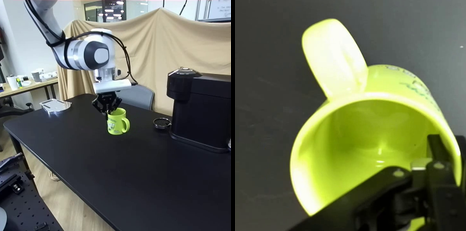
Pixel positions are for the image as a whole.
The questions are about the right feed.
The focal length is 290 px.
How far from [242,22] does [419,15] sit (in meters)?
0.163

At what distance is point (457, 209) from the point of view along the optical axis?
0.087 meters

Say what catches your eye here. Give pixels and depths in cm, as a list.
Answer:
- lime-green mug [366, 131]: 21.8 cm

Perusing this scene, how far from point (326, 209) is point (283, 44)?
0.219m

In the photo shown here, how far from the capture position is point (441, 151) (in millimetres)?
140

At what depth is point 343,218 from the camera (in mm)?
94

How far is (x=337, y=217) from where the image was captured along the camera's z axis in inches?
3.73

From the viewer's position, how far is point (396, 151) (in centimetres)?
21.6

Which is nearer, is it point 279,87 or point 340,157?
point 340,157

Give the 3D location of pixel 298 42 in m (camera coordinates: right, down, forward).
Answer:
(-0.048, -0.069, 0.285)

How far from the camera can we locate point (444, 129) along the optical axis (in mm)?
129

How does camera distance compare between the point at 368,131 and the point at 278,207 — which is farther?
the point at 278,207

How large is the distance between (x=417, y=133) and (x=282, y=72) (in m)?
0.155

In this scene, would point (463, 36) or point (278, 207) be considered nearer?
point (463, 36)

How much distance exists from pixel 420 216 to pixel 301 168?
0.064m

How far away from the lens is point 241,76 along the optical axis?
0.303 meters

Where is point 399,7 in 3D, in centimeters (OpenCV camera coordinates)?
(4.5, -9.9, 26.1)

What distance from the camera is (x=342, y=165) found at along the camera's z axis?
199 millimetres
